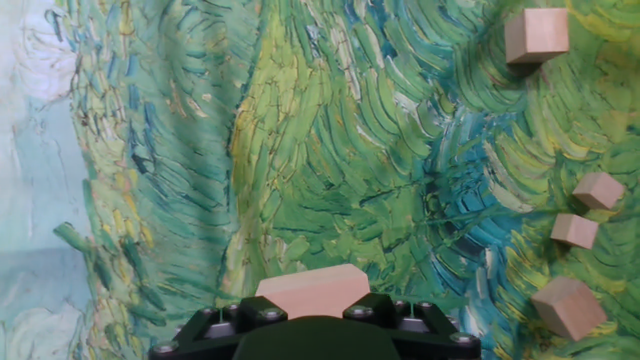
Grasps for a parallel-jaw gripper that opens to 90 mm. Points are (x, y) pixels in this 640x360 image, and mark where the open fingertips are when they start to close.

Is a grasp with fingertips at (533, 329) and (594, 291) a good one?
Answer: Yes

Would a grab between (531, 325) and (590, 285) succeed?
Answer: Yes

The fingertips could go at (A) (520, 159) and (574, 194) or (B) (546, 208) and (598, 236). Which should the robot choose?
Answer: B

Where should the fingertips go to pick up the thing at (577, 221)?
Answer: [[534, 209], [605, 247]]

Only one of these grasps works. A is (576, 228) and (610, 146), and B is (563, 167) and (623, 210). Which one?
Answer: B

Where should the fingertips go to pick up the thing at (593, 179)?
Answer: [[569, 174], [615, 206]]

